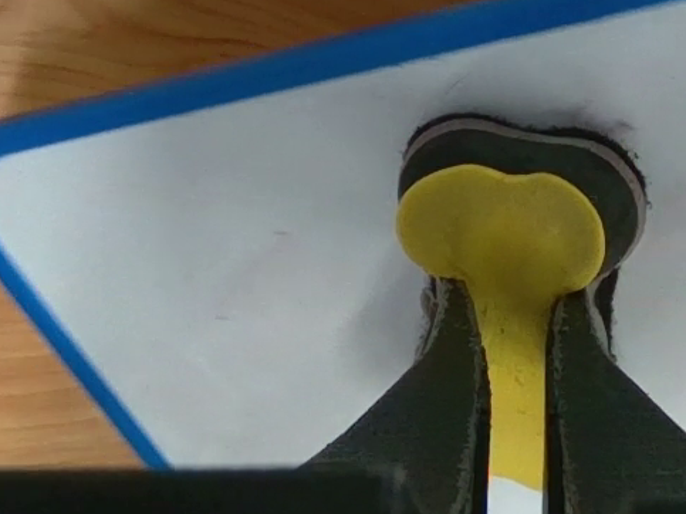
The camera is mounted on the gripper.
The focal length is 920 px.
Give me the direct distance from the spot at 506,179 to the spot at 249,385. Use cm. 8.5 centimeters
is the spot at 3,179 closer than 10 centimeters to the camera
True or false? false
Depth to the spot at 506,179, please. Use cm. 12.7 centimeters
Would the spot at 445,308 be farther from the viewpoint than the spot at 246,83? True or false? false
what is distance of the spot at 550,134 to the camera
Use cm. 13.7 centimeters
